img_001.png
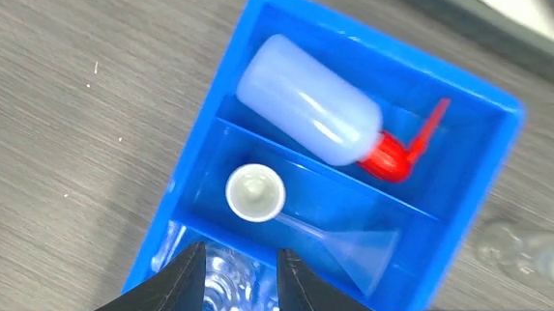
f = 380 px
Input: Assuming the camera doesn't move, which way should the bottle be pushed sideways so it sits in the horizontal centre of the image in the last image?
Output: left
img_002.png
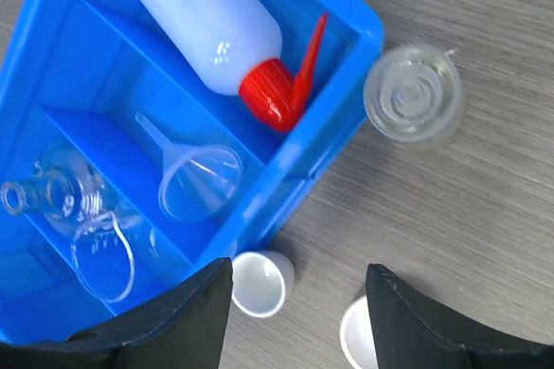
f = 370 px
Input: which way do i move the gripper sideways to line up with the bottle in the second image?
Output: left
